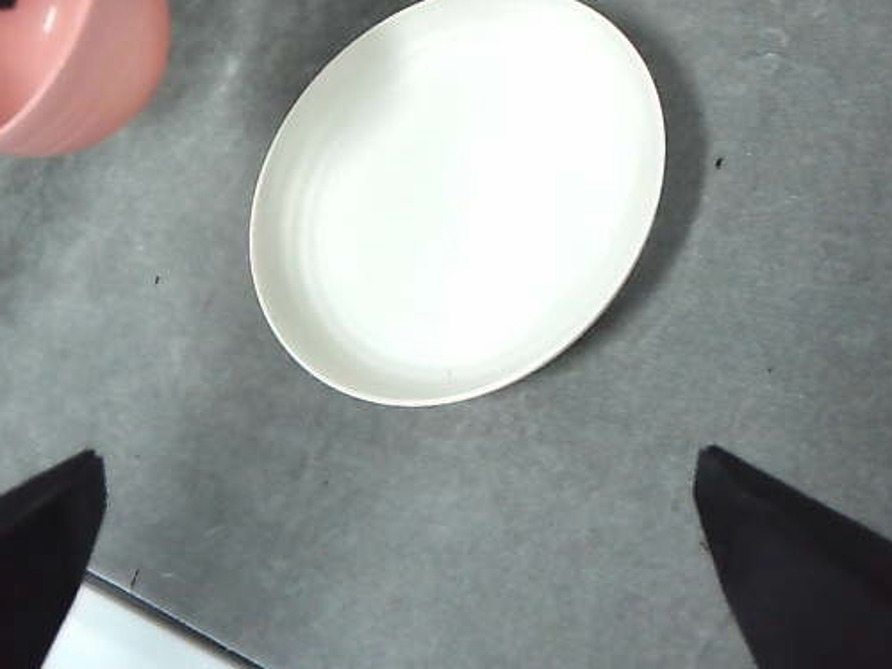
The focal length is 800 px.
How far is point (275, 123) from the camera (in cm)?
45.1
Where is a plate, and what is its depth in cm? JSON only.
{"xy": [459, 186], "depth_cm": 37.2}
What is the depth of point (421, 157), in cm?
38.6
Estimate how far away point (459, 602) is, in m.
0.317
